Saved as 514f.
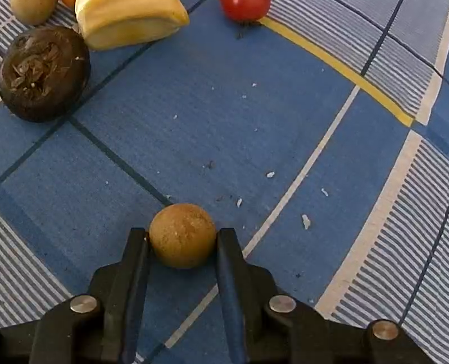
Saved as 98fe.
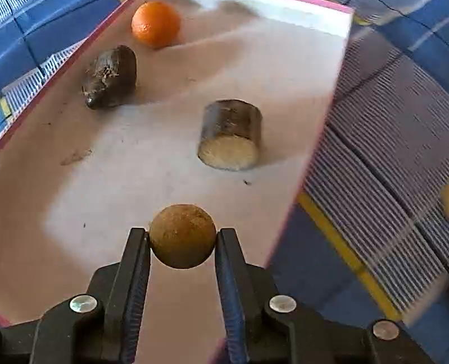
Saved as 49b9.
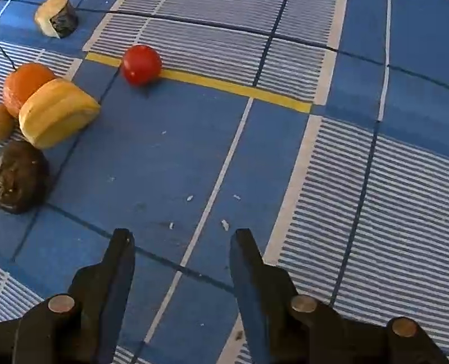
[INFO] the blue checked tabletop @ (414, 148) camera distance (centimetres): 17.7
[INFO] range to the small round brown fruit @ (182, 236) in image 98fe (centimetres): 11.4
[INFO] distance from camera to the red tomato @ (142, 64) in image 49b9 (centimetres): 19.8
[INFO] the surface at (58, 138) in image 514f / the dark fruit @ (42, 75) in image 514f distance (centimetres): 2.9
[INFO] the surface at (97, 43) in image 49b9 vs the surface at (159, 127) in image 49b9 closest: surface at (159, 127) in image 49b9
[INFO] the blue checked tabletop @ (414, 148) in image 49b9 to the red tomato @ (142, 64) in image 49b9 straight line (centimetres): 17.0
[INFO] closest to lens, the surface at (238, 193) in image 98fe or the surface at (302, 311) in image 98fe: surface at (302, 311) in image 98fe
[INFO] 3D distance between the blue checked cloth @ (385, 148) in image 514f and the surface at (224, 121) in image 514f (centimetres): 7.9
